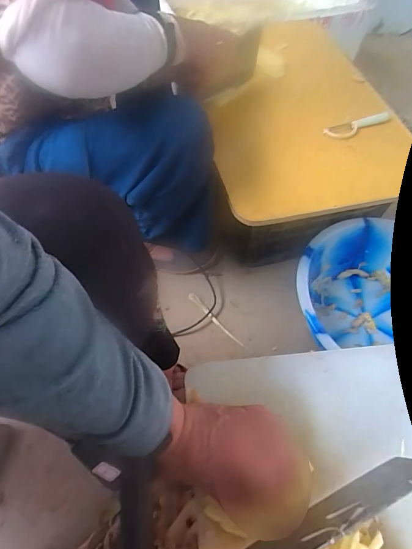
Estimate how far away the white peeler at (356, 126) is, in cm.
67.9
